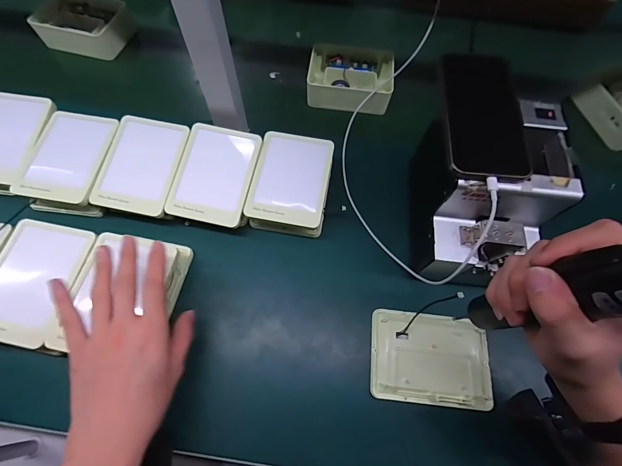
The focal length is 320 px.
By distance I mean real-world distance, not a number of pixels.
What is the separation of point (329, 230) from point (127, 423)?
0.297 metres

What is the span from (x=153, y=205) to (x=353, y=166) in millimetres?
370

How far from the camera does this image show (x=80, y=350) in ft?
0.937

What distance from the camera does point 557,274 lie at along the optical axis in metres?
0.201

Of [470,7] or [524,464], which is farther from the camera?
[470,7]

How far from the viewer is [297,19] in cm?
69.9

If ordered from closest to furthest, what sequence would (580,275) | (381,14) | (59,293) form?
(580,275), (59,293), (381,14)

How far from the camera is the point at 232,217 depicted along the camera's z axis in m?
0.414

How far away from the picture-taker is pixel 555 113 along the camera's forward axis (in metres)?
0.342

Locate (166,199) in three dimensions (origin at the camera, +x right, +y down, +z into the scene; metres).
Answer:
(-0.189, -0.044, 0.416)

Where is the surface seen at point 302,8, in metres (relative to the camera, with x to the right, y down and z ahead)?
(-0.019, -0.531, 0.751)

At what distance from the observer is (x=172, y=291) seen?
0.388 meters

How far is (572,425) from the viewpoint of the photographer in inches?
10.08

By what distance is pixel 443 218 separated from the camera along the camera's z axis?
362 millimetres

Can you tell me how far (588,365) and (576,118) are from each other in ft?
1.750

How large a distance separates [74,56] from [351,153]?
550 mm

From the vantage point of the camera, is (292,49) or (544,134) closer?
(544,134)

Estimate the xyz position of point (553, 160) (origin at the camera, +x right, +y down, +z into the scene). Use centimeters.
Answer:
(26.4, -7.9, 34.5)

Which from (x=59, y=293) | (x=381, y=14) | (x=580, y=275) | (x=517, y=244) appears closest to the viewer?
(x=580, y=275)

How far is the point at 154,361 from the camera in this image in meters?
0.283

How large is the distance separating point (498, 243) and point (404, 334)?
14.6 cm

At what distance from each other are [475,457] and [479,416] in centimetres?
4.0

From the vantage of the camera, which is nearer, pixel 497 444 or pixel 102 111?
pixel 497 444
